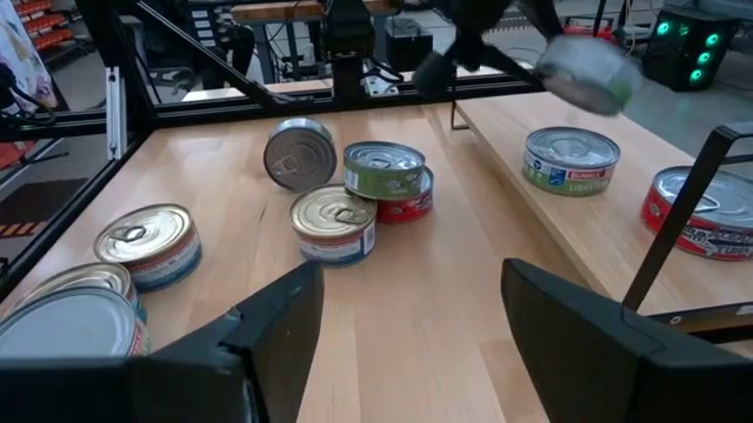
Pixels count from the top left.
Q: Moving sideways, through which edge could the tin at (571, 158) leave the frame only after the longer trip: right or left?
A: Left
Q: Do you agree or disagree: the gripper isn't to the left of the silver-lidded can at (299, 150) in the wrist camera image.
A: Agree
